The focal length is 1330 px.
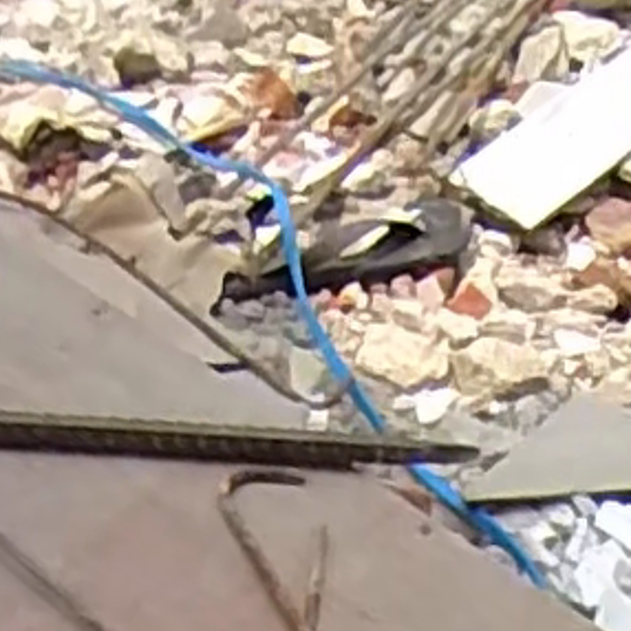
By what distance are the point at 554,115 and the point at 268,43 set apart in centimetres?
34.2

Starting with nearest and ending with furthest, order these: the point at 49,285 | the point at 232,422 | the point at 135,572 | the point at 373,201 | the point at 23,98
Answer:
the point at 135,572, the point at 232,422, the point at 49,285, the point at 373,201, the point at 23,98

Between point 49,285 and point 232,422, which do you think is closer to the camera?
point 232,422

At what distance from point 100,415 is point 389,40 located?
725 mm

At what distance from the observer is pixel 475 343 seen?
0.997 metres

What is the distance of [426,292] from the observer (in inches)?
41.62

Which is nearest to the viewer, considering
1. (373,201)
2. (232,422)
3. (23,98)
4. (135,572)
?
(135,572)

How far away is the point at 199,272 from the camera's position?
1068 millimetres

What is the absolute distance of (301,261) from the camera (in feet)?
3.405

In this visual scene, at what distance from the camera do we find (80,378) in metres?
0.851

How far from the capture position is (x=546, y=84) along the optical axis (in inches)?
53.16

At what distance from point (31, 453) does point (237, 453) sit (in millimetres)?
121

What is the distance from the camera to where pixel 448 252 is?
1064mm

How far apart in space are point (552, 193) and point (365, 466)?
51.8cm

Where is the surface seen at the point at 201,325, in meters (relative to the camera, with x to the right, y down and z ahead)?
(-0.081, 0.007, 0.958)

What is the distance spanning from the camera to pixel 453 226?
113.2 centimetres

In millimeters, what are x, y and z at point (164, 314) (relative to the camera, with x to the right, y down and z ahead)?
(-107, -1, 952)

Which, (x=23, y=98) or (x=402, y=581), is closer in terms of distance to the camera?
(x=402, y=581)

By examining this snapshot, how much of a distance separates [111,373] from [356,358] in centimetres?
21.2

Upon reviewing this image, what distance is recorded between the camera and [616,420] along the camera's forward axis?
91.9cm

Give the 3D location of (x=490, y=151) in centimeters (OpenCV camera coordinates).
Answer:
(16.5, -15.4, 124.4)

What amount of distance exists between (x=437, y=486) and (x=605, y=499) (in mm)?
108

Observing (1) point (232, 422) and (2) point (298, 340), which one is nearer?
(1) point (232, 422)
